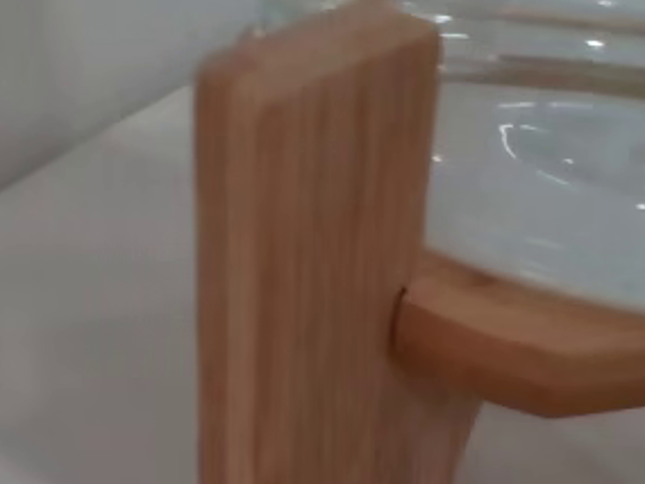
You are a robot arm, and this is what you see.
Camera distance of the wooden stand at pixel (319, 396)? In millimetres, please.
199 mm

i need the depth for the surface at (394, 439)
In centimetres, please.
21.8 cm

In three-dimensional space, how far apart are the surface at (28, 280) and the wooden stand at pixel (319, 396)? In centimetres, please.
18.8 cm

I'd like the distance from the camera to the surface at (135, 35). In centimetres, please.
43.9 cm

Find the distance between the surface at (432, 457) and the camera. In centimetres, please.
22.9 cm

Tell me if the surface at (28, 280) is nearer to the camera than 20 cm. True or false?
False

